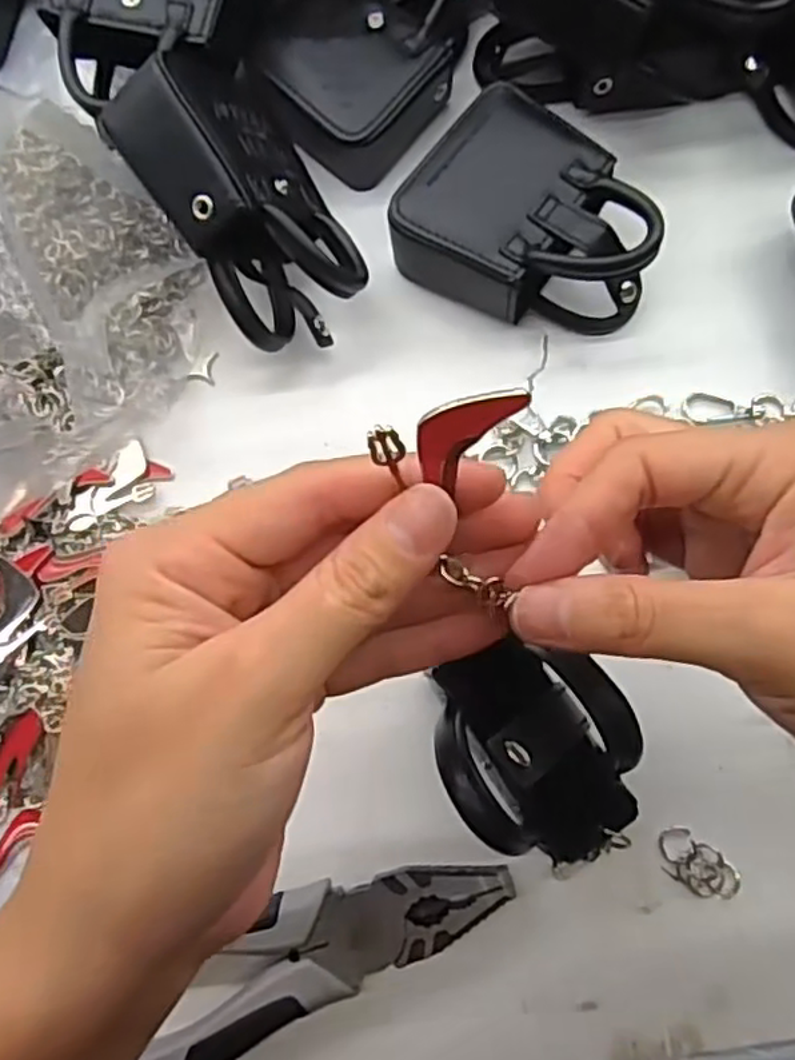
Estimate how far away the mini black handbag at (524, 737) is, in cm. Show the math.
Edge pixels: (512, 636), (512, 856)
Actual span ≈ 6.0 cm
Span in the image = 856 - 636 = 220 px
Focal length ≈ 810 px
Depth = focal length × actual span / span in the image = 810 × 6.0 / 220 = 22.1 cm
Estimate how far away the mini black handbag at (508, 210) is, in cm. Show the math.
Edge pixels: (411, 171), (633, 315)
Actual span ≈ 10.5 cm
Span in the image = √((633 - 411)² + (315 - 171)²) = 265 px
Depth = focal length × actual span / span in the image = 810 × 10.5 / 265 = 32.1 cm
